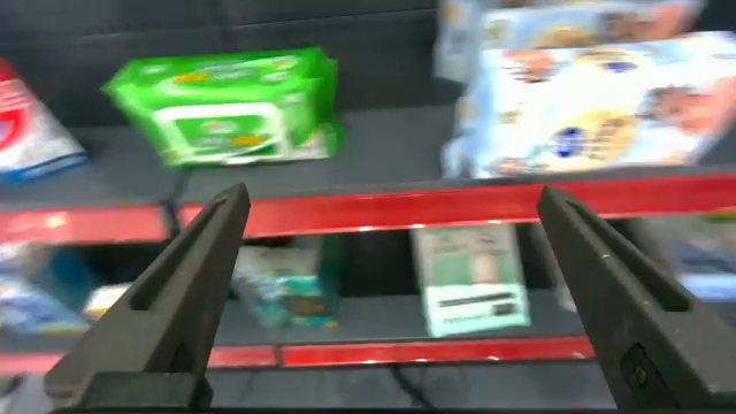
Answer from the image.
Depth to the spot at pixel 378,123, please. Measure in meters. 0.439 metres from the camera.
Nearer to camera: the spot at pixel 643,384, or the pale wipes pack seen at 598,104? Looks like the spot at pixel 643,384.
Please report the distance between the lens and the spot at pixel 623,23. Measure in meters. Approximately 0.386 metres.
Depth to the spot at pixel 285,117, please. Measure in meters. Roughly 0.350 metres.
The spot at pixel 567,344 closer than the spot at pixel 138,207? no
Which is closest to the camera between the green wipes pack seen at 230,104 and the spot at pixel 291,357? Going with the green wipes pack seen at 230,104.
